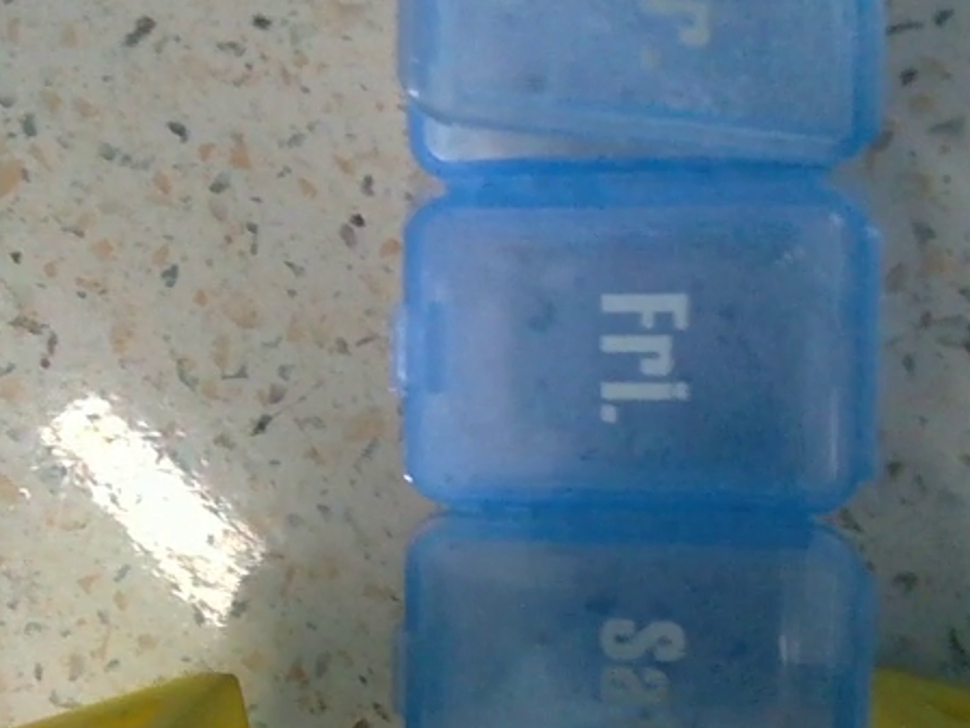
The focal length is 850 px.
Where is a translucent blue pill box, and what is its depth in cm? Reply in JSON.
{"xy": [651, 675], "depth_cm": 7.4}
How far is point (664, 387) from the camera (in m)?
0.073
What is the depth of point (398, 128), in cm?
9.6
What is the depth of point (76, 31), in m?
0.100
